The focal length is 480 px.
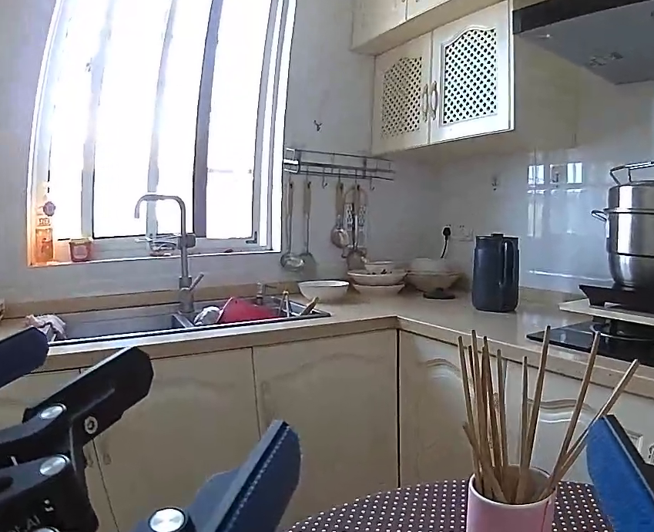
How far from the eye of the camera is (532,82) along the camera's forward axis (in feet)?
4.113

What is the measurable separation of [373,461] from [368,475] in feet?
0.152

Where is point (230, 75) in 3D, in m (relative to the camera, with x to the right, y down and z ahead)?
(-0.406, -0.733, 1.735)

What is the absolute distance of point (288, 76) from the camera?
1728 millimetres

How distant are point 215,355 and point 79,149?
0.973 metres

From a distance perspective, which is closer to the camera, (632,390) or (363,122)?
(632,390)

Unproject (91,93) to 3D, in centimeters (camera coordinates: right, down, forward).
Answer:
(-88.3, -61.3, 148.7)

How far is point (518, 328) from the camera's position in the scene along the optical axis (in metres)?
1.098

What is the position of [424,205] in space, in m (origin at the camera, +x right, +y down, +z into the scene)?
(0.419, -0.266, 2.024)

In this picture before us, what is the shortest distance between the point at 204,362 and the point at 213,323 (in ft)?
0.786

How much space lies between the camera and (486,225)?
1787mm

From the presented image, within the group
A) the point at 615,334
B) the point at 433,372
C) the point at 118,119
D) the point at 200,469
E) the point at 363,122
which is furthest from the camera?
the point at 363,122

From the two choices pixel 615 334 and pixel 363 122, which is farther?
pixel 363 122

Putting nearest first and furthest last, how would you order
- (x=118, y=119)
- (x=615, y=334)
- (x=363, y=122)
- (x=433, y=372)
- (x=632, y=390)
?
(x=632, y=390) < (x=615, y=334) < (x=433, y=372) < (x=118, y=119) < (x=363, y=122)

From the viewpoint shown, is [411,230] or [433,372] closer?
[433,372]

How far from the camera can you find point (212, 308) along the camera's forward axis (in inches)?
51.87

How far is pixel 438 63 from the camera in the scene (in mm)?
1528

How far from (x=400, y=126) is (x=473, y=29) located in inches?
18.88

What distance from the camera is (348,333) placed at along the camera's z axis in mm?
1249

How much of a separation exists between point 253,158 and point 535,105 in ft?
3.430

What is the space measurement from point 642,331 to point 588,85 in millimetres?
885

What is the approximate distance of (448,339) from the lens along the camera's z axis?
1.131m

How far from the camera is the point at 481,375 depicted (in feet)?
1.341
